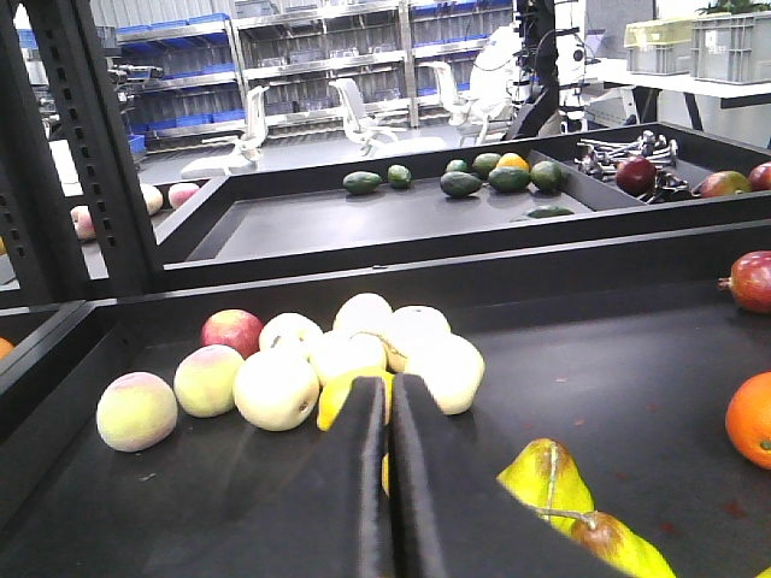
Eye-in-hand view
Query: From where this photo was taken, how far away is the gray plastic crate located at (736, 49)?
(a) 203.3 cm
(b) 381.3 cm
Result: (a) 203.3 cm
